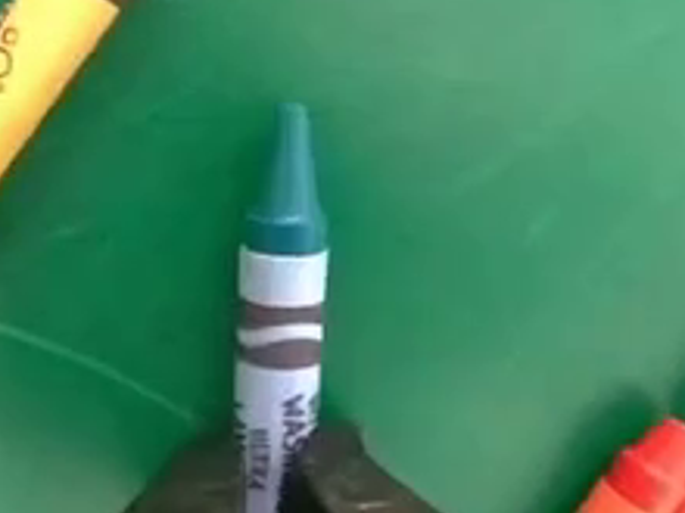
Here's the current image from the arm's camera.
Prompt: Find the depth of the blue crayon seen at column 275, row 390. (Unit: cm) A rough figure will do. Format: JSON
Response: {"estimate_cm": 10}

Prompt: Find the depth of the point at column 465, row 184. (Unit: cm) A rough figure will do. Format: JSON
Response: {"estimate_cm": 11}

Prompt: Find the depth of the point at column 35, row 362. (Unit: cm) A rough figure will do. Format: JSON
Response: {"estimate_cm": 10}

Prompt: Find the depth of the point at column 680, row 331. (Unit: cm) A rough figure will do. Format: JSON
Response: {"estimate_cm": 12}

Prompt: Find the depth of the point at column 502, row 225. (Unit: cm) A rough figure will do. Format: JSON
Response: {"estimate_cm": 11}

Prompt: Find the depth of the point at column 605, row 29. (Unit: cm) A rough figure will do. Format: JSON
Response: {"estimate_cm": 11}

